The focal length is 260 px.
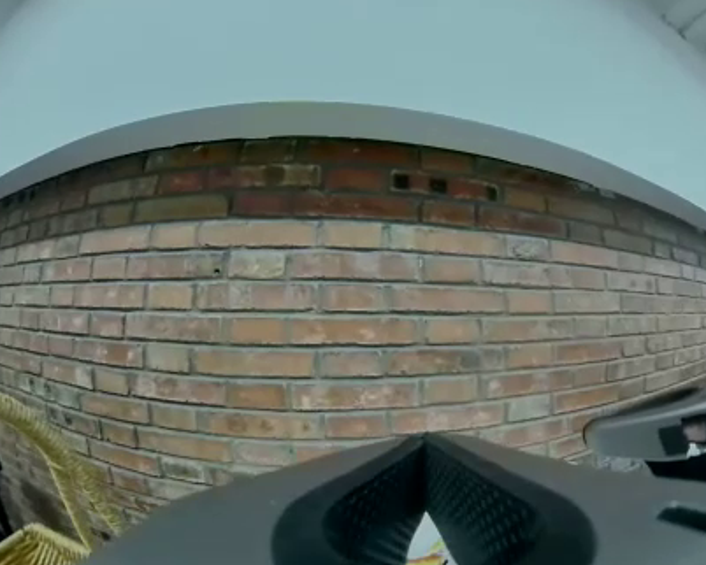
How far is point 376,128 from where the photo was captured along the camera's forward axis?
1.425ft

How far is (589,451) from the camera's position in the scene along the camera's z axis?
41.4 cm

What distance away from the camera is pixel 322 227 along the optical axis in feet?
1.647

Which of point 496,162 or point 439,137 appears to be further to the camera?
point 496,162

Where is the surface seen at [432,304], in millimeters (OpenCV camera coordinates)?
(147, 40, 475)

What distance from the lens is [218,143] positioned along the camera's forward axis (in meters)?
0.529

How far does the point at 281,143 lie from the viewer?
1.716 ft

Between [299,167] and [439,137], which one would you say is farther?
[299,167]

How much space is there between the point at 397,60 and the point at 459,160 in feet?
0.759

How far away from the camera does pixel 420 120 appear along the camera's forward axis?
395 mm

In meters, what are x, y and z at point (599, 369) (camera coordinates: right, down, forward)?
(0.583, 0.206, 0.440)

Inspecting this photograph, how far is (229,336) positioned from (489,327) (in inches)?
19.39

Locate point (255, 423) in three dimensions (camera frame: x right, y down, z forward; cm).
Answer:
(-19.1, 25.6, 46.1)

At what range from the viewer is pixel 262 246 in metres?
0.501

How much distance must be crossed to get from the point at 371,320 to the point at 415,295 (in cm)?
9.3

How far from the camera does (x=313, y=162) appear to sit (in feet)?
1.692

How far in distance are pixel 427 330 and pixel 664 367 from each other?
0.799m

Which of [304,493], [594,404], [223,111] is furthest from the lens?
[594,404]

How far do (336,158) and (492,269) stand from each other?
38.2 cm

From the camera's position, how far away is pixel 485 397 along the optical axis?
0.448 m

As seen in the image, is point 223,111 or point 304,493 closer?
point 304,493

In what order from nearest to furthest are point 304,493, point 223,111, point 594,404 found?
point 304,493 < point 223,111 < point 594,404

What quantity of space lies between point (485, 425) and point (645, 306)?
0.590 metres
